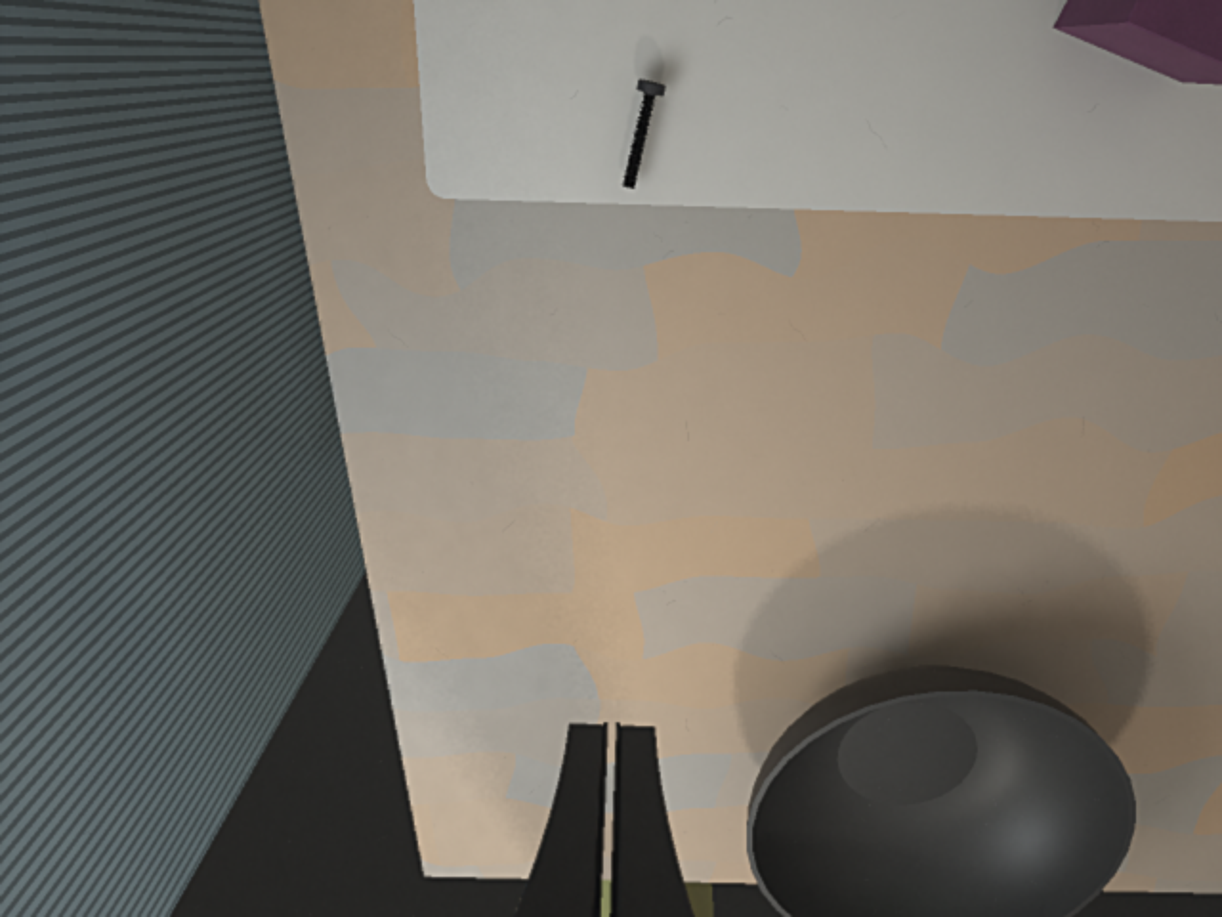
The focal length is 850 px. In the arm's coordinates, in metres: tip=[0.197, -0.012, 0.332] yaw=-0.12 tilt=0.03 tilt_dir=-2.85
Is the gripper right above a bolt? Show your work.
Bolt: pixel (640, 128)
Where the gripper would land: (643, 284)
Offset right in the image: about -0.004 m
Offset up in the image: about 0.066 m
Image right, in the arm's axes = (cos(yaw), sin(yaw)) = (cos(-0.12), sin(-0.12)) = (0.993, -0.120)
Image up, in the arm's axes = (-sin(yaw), cos(yaw)) = (0.120, 0.993)
Move = offset right * image right + offset up * image up = -0.004 * (0.993, -0.120) + 0.066 * (0.120, 0.993) = (0.004, 0.066) m
Goal = tip + move = (0.197, -0.012) + (0.004, 0.066) = (0.201, 0.054) m
Distance to move = sqrt(0.004^2 + 0.066^2) = 0.066 m
Lined up (within 0.02 m)? 0.066 >= 0.02, so no
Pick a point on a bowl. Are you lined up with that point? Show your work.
Bowl: pixel (938, 803)
Where the gripper would land: (643, 284)
Offset right in the image: about 0.185 m
Offset up in the image: about -0.299 m
Image right, in the arm's axes = (cos(yaw), sin(yaw)) = (cos(-0.12), sin(-0.12)) = (0.993, -0.120)
Image up, in the arm's axes = (-sin(yaw), cos(yaw)) = (0.120, 0.993)
Move = offset right * image right + offset up * image up = 0.185 * (0.993, -0.120) + (-0.299) * (0.120, 0.993) = (0.148, -0.319) m
Goal = tip + move = (0.197, -0.012) + (0.148, -0.319) = (0.345, -0.331) m
Distance to move = sqrt(0.148^2 + (-0.319)^2) = 0.352 m
Lined up (within 0.02 m)? 0.352 >= 0.02, so no
